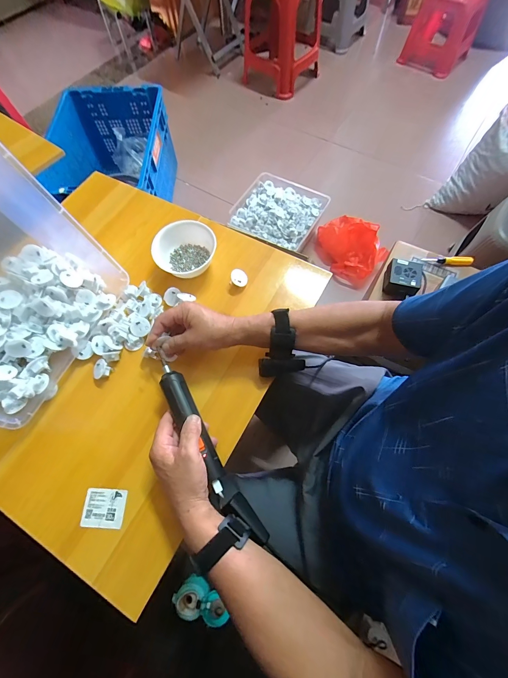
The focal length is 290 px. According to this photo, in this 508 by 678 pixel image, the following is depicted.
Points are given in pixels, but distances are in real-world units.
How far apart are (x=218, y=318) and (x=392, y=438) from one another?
280 mm

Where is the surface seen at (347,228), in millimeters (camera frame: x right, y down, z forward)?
(331, -389, 1050)

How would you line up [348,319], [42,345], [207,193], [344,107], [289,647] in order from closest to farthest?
1. [289,647]
2. [348,319]
3. [42,345]
4. [207,193]
5. [344,107]

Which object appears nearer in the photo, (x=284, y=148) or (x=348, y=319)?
(x=348, y=319)

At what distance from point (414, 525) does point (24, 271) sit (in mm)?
631

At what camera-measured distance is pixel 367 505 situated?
0.334 meters

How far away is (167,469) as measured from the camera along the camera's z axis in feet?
1.157

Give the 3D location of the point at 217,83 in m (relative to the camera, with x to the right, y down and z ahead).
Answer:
(-0.184, -1.266, 1.495)

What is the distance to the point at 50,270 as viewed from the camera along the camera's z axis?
1.632 feet

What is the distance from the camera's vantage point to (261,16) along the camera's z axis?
138.0 cm

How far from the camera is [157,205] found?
2.098 feet

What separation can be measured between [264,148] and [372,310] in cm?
146.0

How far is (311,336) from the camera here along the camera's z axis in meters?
0.429

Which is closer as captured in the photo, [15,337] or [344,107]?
[15,337]

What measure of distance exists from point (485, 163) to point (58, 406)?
1446 millimetres

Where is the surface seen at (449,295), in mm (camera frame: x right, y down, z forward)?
(206, -45, 311)

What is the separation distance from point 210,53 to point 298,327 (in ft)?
5.844

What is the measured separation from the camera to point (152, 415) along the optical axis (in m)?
0.459

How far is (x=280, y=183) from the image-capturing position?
3.765 ft

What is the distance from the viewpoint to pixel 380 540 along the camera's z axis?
0.986ft

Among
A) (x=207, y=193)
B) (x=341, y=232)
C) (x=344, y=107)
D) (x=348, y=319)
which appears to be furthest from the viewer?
(x=344, y=107)

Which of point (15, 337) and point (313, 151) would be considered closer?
point (15, 337)

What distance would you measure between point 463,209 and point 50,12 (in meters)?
2.306
